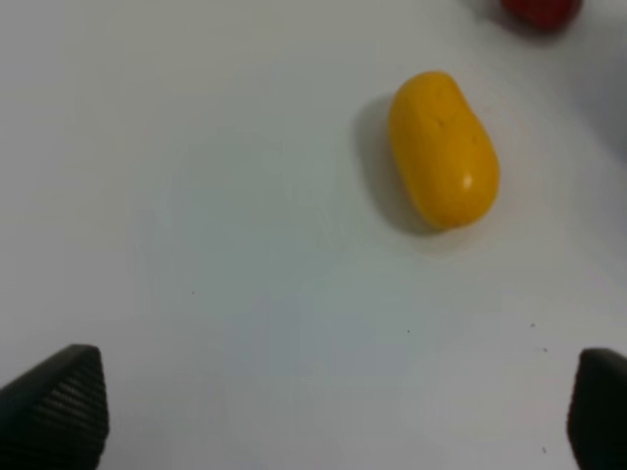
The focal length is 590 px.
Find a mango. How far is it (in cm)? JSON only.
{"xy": [442, 149], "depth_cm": 35.9}
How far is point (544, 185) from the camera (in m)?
0.418
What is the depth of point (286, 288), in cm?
37.2
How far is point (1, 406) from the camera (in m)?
0.095
